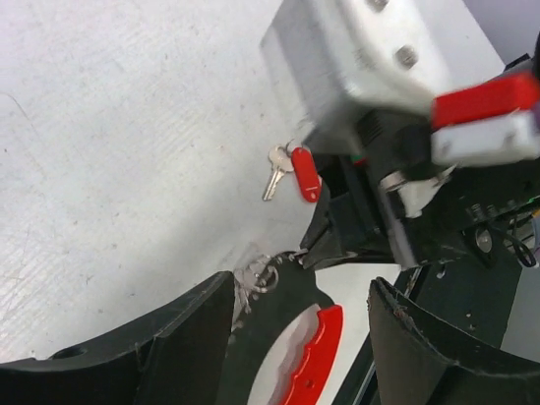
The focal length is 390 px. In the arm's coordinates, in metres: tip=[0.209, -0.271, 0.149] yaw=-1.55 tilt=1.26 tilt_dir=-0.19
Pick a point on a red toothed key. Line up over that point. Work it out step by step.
Red toothed key: pixel (309, 182)
Where the gripper would land: (196, 313)
Error right in the image ≈ 0.081 m
Error up in the image ≈ 0.115 m
Image right, in the arm's axes = (cos(yaw), sin(yaw)) = (cos(-1.55), sin(-1.55)) = (0.021, -1.000)
Image up, in the arm's axes = (-sin(yaw), cos(yaw)) = (1.000, 0.021)
Move = error right × image right + error up × image up = 0.081 × (0.021, -1.000) + 0.115 × (1.000, 0.021) = (0.117, -0.079) m
Goal = tip + move = (0.209, -0.271) + (0.117, -0.079) = (0.326, -0.350) m
Length of the move = √(0.117² + (-0.079)²) = 0.141 m
Lined up to begin with (within 0.02 m)? 0.141 ≥ 0.02, so no
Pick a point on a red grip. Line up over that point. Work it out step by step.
Red grip: pixel (309, 378)
Where the gripper would land: (196, 313)
Error right in the image ≈ 0.090 m
Error up in the image ≈ -0.042 m
Image right, in the arm's axes = (cos(yaw), sin(yaw)) = (cos(-1.55), sin(-1.55)) = (0.021, -1.000)
Image up, in the arm's axes = (-sin(yaw), cos(yaw)) = (1.000, 0.021)
Move = error right × image right + error up × image up = 0.090 × (0.021, -1.000) + (-0.042) × (1.000, 0.021) = (-0.040, -0.091) m
Goal = tip + move = (0.209, -0.271) + (-0.040, -0.091) = (0.169, -0.362) m
Length of the move = √((-0.040)² + (-0.091)²) = 0.099 m
Lined up to begin with (within 0.02 m)? 0.099 ≥ 0.02, so no
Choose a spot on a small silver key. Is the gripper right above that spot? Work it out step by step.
Small silver key: pixel (278, 157)
Where the gripper would land: (196, 313)
Error right in the image ≈ 0.053 m
Error up in the image ≈ 0.131 m
Image right, in the arm's axes = (cos(yaw), sin(yaw)) = (cos(-1.55), sin(-1.55)) = (0.021, -1.000)
Image up, in the arm's axes = (-sin(yaw), cos(yaw)) = (1.000, 0.021)
Move = error right × image right + error up × image up = 0.053 × (0.021, -1.000) + 0.131 × (1.000, 0.021) = (0.132, -0.050) m
Goal = tip + move = (0.209, -0.271) + (0.132, -0.050) = (0.341, -0.321) m
Length of the move = √(0.132² + (-0.050)²) = 0.141 m
Lined up (within 0.02 m)? 0.141 ≥ 0.02, so no
